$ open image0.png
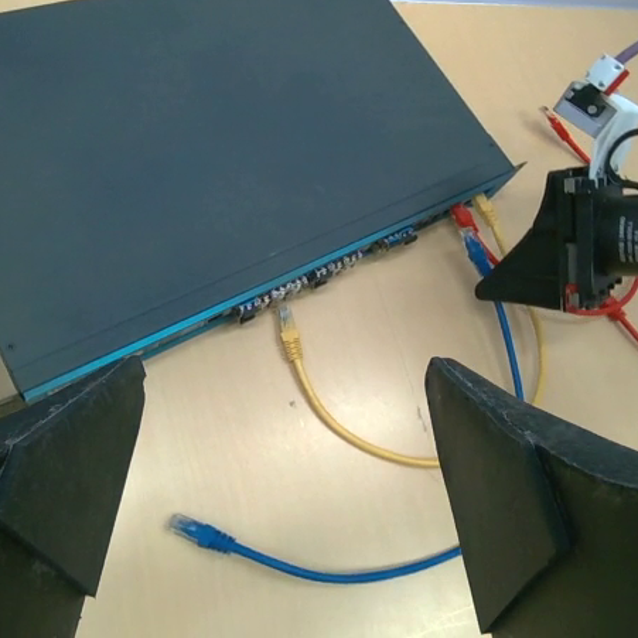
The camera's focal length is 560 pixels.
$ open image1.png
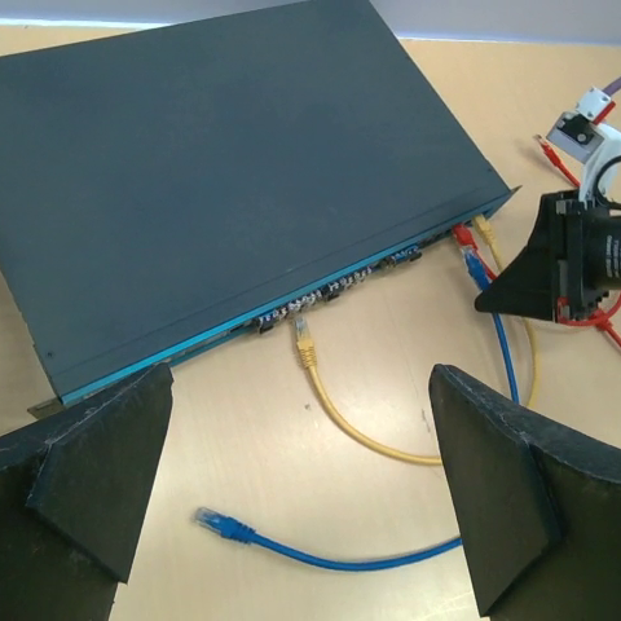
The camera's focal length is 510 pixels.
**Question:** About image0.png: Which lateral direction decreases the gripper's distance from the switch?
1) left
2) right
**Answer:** 1)

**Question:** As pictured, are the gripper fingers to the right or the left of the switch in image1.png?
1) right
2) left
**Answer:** 1)

